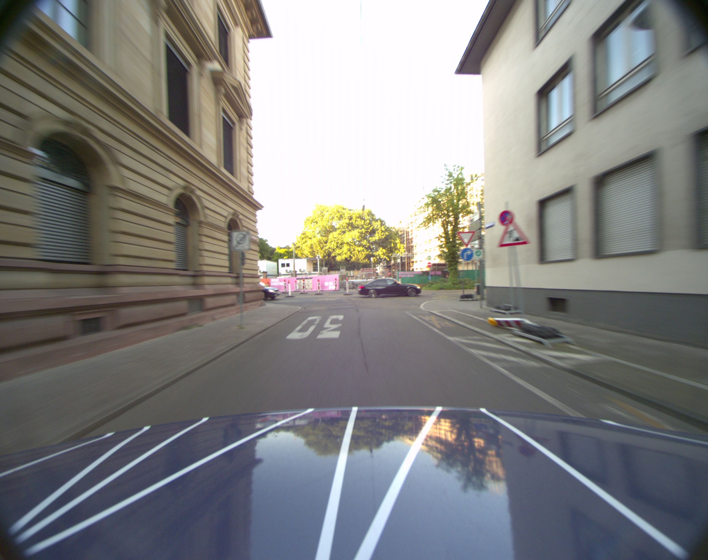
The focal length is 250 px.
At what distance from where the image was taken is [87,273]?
5361 mm

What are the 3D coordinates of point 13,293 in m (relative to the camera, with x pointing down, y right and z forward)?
(0.17, -5.42, 3.94)

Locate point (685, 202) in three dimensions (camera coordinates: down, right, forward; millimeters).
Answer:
(-1437, 5909, 4446)

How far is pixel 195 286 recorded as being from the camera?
888cm

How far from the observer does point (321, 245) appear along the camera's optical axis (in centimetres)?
5456

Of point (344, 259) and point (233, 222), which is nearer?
point (233, 222)

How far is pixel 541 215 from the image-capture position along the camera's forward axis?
8001mm

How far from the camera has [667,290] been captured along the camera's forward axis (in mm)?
4728

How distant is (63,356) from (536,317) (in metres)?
11.8

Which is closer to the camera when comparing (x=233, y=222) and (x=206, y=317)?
(x=206, y=317)

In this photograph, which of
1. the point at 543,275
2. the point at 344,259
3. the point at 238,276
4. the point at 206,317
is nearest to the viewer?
the point at 543,275

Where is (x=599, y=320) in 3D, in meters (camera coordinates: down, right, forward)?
(0.93, 5.99, 6.11)

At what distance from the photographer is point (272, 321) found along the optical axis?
10.2 metres

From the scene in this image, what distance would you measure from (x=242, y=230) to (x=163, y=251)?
5.35 metres

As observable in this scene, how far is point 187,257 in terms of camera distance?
8.81 meters

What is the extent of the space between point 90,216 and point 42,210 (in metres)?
0.78

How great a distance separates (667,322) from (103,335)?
11.4 m

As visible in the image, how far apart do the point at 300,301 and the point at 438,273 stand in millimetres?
16730

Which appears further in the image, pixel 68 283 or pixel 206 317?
pixel 206 317

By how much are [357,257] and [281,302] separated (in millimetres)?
38954

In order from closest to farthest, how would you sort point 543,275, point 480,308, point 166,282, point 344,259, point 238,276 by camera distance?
point 166,282 < point 543,275 < point 480,308 < point 238,276 < point 344,259

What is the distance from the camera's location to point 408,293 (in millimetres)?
19194

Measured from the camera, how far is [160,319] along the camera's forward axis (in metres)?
6.71
